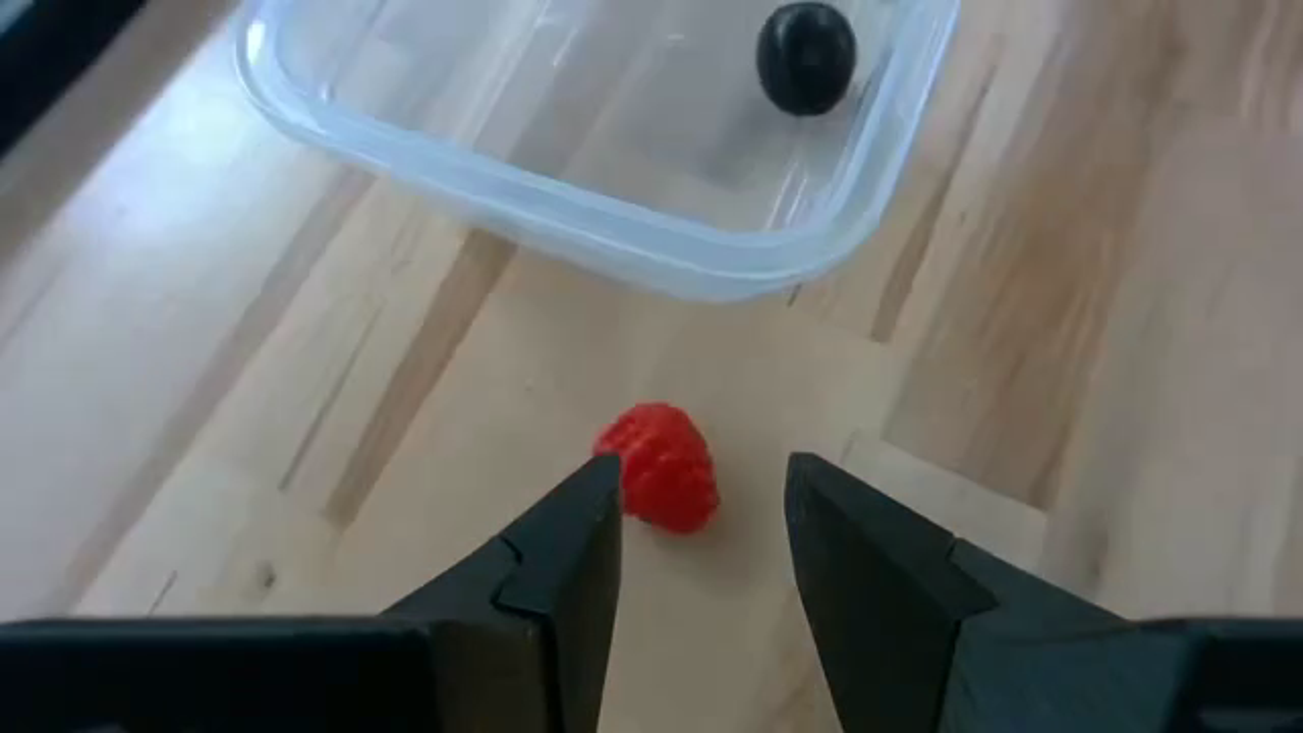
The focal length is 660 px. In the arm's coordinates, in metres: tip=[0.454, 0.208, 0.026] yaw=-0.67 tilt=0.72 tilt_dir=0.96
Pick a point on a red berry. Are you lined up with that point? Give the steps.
Red berry: at (660, 467)
Going straight down, the gripper lands at: (712, 512)
Gap right in the image ≈ -0.011 m
Gap up in the image ≈ 0.007 m
Image right, in the arm's axes = (cos(yaw), sin(yaw)) = (cos(-0.67), sin(-0.67)) = (0.784, -0.621)
Image up, in the arm's axes = (-sin(yaw), cos(yaw)) = (0.621, 0.784)
Move = gap right * image right + gap up * image up = -0.011 * (0.784, -0.621) + 0.007 * (0.621, 0.784) = (-0.004, 0.012) m
New position = tip + move = (0.454, 0.208) + (-0.004, 0.012) = (0.450, 0.220) m
Distance to move = sqrt((-0.004)^2 + 0.012^2) = 0.013 m
Lined up (within 0.02 m)? 0.013 < 0.02, so yes
